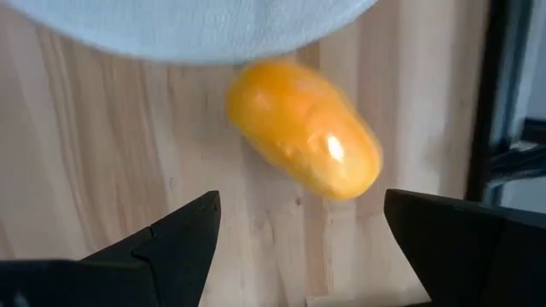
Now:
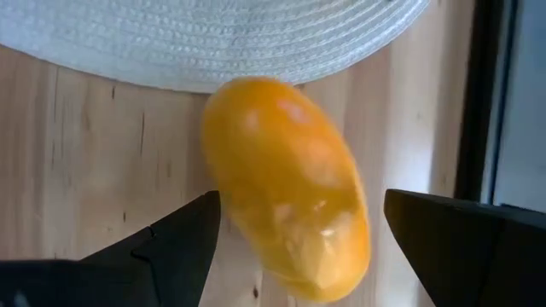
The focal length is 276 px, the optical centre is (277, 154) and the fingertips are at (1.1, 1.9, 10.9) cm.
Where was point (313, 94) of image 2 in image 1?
[326, 48]
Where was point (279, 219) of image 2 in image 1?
[291, 154]
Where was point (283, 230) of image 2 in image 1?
[296, 160]
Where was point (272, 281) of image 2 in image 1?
[310, 193]
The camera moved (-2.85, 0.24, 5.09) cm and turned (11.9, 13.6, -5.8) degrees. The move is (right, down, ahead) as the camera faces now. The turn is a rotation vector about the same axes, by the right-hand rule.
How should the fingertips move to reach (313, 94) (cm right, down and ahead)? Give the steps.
In image 1: (326, 48)
Lens distortion: small
With the camera's turn undone = (326, 48) rotated by (-11.9, -13.6, 5.8) degrees = (266, 113)
Disparity in x = 266 − 313 = -47 px
Pixels from centre = 266 − 277 = -11 px
Depth = (focal length × move right − pixels from centre × move ahead) ÷ disparity = (276 × (-2.85) − (-11) × 5.09) ÷ (-47) = (-786.6 − (-55.99)) ÷ (-47) = -730.61 ÷ (-47) = 15.5 cm
Right of the camera = (x − centre x) × depth ÷ focal length = (313 − 277) × 15.5 ÷ 276 = 2.0 cm
Down from the camera = (y − centre y) × depth ÷ focal length = (94 − 154) × 15.5 ÷ 276 = -3.4 cm
From the fingertips = (right, down, depth) − fingertips = (2.0, -3.4, 15.5) − (1.1, 1.9, 10.9) = (0.9, -5.3, 4.6) cm
Is that point where the fingertips would close? no
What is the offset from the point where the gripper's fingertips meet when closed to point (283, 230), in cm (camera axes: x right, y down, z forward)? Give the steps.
In image 1: (296, 160)
Lens distortion: small
With the camera's turn undone = (296, 160) rotated by (-11.9, -13.6, 5.8) degrees = (226, 218)
Disparity in x = 226 − 283 = -57 px
Pixels from centre = 226 − 277 = -51 px
Depth = (focal length × move right − pixels from centre × move ahead) ÷ disparity = (276 × (-2.85) − (-51) × 5.09) ÷ (-57) = (-786.6 − (-259.59)) ÷ (-57) = -527.01 ÷ (-57) = 9.2 cm
Right of the camera = (x − centre x) × depth ÷ focal length = (283 − 277) × 9.2 ÷ 276 = 0.2 cm
Down from the camera = (y − centre y) × depth ÷ focal length = (230 − 154) × 9.2 ÷ 276 = 2.5 cm
From the fingertips = (right, down, depth) − fingertips = (0.2, 2.5, 9.2) − (1.1, 1.9, 10.9) = (-0.9, 0.6, -1.7) cm
Is that point where the fingertips would close? yes
